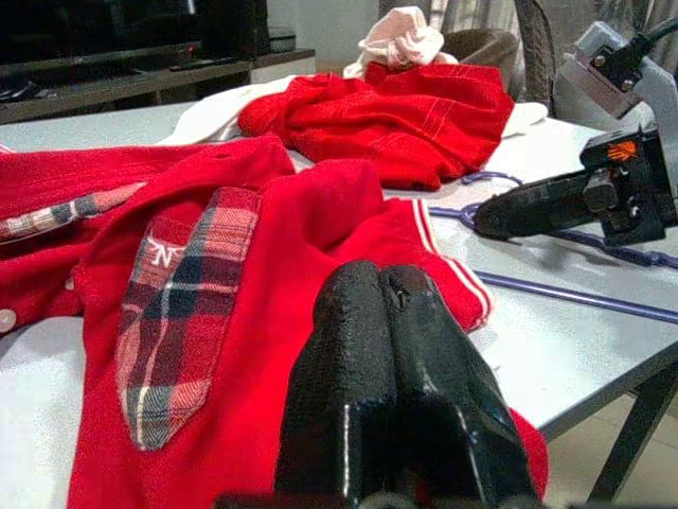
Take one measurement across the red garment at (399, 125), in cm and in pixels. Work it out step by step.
Real span ≈ 29.2 cm
Opposite edges: (238, 122), (502, 128)
Apparent span = sqrt((502 - 238)^2 + (128 - 122)^2) = 264 px
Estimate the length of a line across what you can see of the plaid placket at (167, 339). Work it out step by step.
Real span ≈ 8.6 cm
Opposite edges: (138, 447), (204, 210)
Apparent span = sqrt((204 - 138)^2 + (447 - 210)^2) = 246 px
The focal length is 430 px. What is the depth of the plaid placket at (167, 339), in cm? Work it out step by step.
Distance from the camera = focal length * real span / apparent span = 430 * 8.6 / 246 = 15.0 cm
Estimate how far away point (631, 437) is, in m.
0.544
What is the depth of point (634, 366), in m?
0.200
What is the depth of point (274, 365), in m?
0.160
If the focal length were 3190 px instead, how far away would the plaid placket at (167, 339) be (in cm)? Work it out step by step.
Distance from the camera = focal length * real span / apparent span = 3190 * 8.6 / 246 = 111.5 cm
